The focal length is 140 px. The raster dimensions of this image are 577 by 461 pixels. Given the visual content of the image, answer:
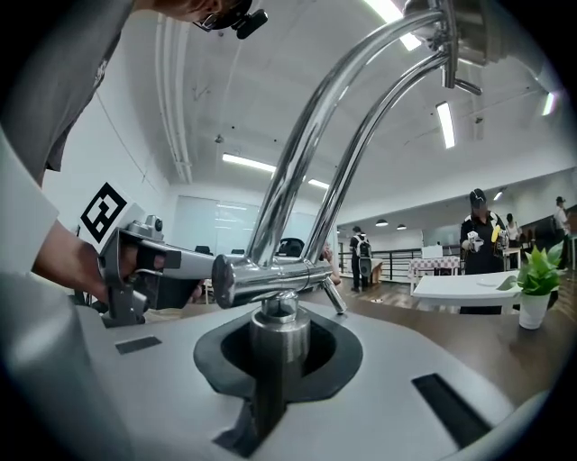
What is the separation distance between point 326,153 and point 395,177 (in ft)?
7.24

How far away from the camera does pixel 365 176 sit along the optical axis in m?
4.06

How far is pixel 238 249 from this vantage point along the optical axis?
10.844ft

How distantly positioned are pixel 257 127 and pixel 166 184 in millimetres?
2419

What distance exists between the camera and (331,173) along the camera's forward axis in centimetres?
426.0

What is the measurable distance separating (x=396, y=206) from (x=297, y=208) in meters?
2.99

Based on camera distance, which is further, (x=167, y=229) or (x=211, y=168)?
(x=211, y=168)

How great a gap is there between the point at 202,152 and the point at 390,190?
5384 millimetres

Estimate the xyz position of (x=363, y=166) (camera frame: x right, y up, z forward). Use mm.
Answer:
(2334, 1991, 3652)

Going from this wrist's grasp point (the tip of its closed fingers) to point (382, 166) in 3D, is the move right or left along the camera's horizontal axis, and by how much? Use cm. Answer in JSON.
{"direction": "right", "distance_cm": 290.0}

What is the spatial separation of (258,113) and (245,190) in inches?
76.89

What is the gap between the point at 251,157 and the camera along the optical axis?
3.16m

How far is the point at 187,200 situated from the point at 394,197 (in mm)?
5605

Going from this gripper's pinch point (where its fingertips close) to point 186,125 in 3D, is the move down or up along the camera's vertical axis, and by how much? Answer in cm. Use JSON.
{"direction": "up", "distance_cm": 196.0}

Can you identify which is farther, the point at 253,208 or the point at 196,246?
the point at 253,208

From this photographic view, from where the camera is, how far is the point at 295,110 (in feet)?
6.92

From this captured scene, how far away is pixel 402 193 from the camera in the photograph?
314.6 centimetres

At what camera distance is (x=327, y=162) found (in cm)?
370.5

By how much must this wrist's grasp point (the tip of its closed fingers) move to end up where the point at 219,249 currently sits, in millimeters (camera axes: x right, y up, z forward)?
(-1652, -415, 2976)

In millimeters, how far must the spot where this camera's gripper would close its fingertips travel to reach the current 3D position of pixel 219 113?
3366

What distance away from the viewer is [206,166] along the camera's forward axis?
10.151ft

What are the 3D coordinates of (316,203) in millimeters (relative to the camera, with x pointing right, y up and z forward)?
(1035, 990, 4762)

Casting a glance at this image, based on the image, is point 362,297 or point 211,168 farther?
point 211,168

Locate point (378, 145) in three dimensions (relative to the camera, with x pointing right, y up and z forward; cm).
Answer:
(227.0, 215.0, 272.9)

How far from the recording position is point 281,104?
1.99m
